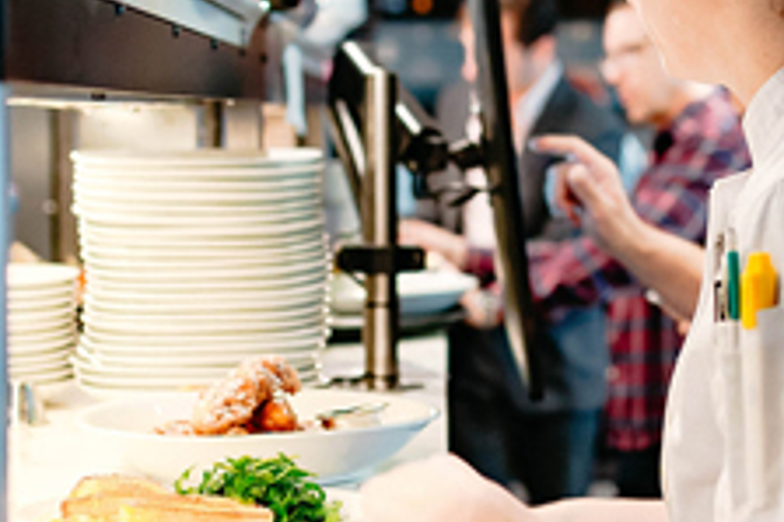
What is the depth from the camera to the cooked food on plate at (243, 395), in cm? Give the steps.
Edges: (156, 430), (313, 422)
True span parallel to the image plane: about 15.3 cm
Span in the image = sqrt((313 - 156)^2 + (430 - 422)^2) = 157 px
Focal length: about 1740 px
Depth = focal length * true span / span in the image = 1740 * 15.3 / 157 = 169.6 cm
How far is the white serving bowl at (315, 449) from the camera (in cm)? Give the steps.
Edges: (82, 420), (434, 420)
True span parallel to the image plane: about 34.0 cm
Span in the image = 434 - 82 = 352 px
Depth = focal length * true span / span in the image = 1740 * 34.0 / 352 = 168.1 cm
